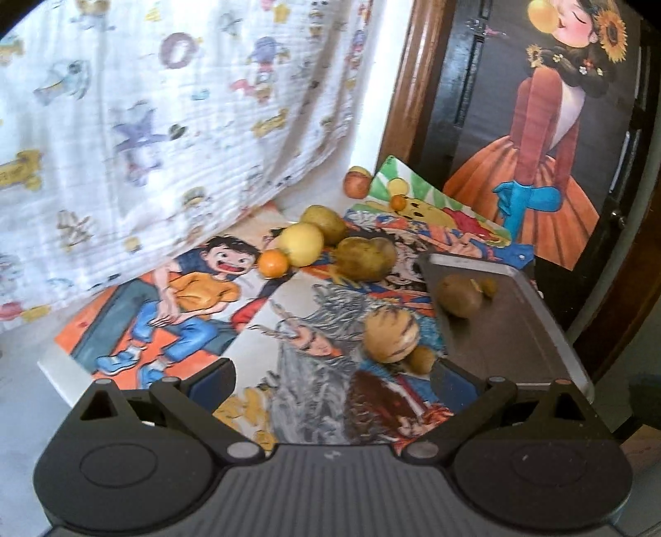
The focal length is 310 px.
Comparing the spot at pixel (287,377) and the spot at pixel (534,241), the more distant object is the spot at pixel (534,241).
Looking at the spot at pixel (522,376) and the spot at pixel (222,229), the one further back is the spot at pixel (222,229).
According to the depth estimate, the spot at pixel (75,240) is 0.18 metres from the camera.
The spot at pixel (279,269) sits 0.35 metres from the camera.
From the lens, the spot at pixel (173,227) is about 0.27 metres away.
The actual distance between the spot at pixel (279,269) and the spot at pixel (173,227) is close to 0.13 metres.
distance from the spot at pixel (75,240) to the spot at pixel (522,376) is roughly 0.46 metres
